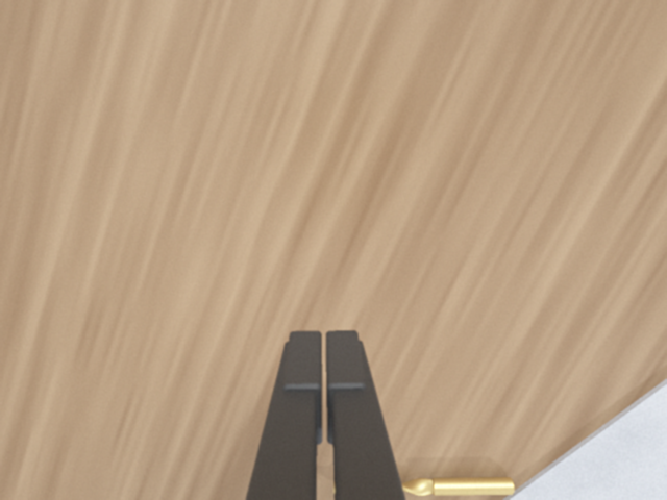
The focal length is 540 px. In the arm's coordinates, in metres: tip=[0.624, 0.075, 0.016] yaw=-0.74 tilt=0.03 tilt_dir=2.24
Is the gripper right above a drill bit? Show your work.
Drill bit: at (460, 485)
Going straight down, the gripper lands at: (328, 261)
Error right in the image ≈ 0.044 m
Error up in the image ≈ -0.078 m
Image right, in the arm's axes = (cos(yaw), sin(yaw)) = (cos(-0.74), sin(-0.74)) = (0.738, -0.674)
Image up, in the arm's axes = (-sin(yaw), cos(yaw)) = (0.674, 0.738)
Move = error right × image right + error up × image up = 0.044 × (0.738, -0.674) + (-0.078) × (0.674, 0.738) = (-0.020, -0.087) m
Target = tip + move = (0.624, 0.075) + (-0.020, -0.087) = (0.604, -0.012) m
Distance to move = √((-0.020)² + (-0.087)²) = 0.089 m
Lined up (within 0.02 m)? 0.089 ≥ 0.02, so no
